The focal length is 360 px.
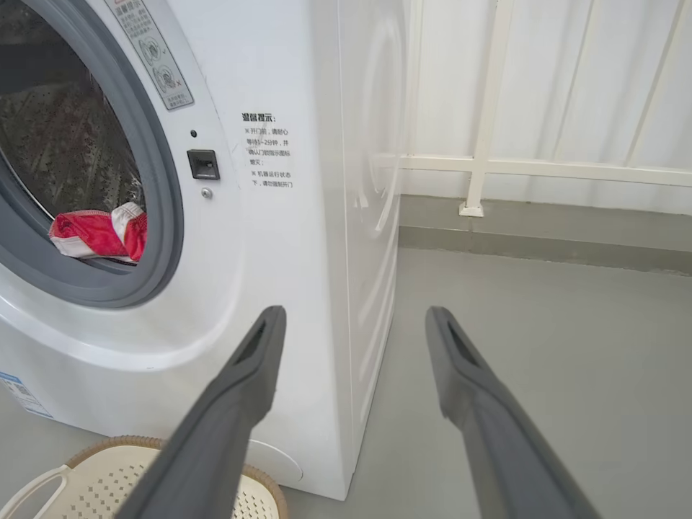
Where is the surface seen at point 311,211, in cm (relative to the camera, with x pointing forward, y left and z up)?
(23.8, 2.4, 3.2)

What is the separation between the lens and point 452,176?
1.084 m

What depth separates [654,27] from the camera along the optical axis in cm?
80.4

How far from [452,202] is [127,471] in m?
1.030

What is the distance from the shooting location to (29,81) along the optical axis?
0.436 meters

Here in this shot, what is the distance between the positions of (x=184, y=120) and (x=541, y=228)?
3.295 feet

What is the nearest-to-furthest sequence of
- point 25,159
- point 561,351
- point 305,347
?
point 305,347 → point 25,159 → point 561,351

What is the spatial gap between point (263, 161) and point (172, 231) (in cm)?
12.8

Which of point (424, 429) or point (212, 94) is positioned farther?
point (424, 429)

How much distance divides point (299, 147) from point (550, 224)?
3.314 ft

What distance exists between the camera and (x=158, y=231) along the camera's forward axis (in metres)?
0.302

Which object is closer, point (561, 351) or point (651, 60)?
point (561, 351)

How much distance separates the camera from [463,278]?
90.2 cm

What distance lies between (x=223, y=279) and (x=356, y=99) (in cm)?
19.1

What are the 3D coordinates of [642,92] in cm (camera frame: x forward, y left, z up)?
(87.6, -75.7, 42.7)

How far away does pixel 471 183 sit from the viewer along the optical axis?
1033 millimetres

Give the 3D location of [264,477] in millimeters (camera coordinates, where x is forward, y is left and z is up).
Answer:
(368, 87, -231)

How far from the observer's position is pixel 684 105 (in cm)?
86.6

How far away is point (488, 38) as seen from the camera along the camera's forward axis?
2.965ft

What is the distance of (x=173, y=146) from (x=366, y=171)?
0.170 metres

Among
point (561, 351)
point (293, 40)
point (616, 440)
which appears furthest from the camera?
point (561, 351)

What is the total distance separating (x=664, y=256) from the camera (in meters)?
0.898

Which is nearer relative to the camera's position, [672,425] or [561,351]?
[672,425]
